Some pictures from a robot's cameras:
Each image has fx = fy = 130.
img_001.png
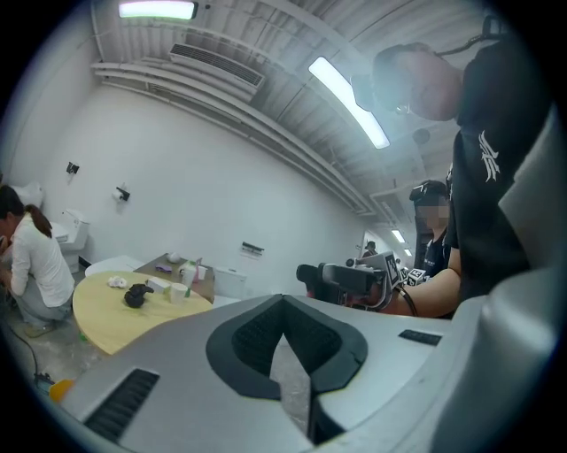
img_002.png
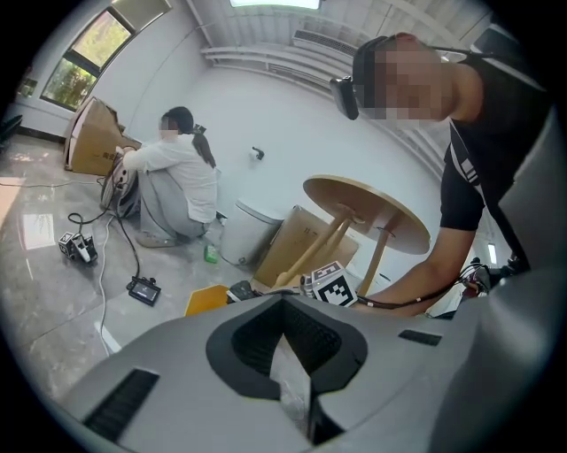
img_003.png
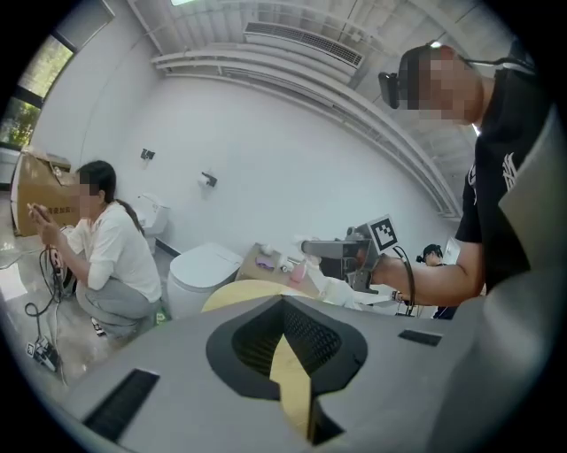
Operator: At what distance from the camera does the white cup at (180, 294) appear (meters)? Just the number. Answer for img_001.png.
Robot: 0.5
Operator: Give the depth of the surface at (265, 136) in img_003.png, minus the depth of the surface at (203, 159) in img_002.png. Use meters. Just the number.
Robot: 0.7
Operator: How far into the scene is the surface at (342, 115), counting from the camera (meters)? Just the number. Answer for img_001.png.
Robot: 1.1
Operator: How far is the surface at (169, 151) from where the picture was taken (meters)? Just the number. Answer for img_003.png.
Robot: 1.2
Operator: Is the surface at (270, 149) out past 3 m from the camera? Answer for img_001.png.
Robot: Nope.
